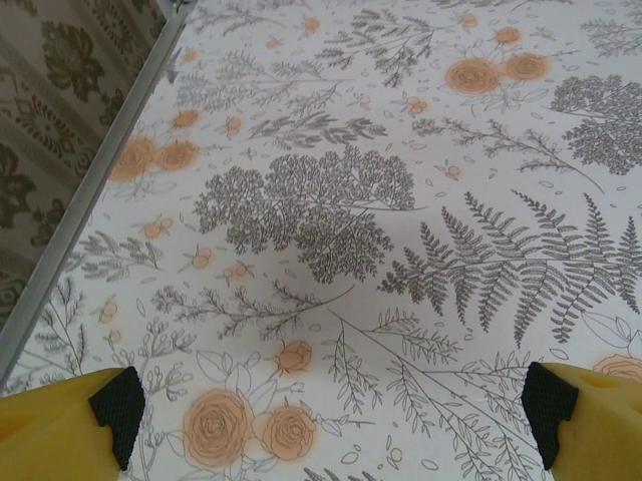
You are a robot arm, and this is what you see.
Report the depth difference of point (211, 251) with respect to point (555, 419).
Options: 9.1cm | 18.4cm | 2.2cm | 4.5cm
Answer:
18.4cm
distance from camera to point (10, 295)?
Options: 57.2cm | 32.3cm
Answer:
32.3cm
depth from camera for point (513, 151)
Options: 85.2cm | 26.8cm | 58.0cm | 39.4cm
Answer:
26.8cm
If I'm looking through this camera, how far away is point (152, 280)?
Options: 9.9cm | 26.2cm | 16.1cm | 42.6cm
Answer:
26.2cm
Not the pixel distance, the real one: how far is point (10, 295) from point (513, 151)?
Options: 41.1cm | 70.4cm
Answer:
41.1cm
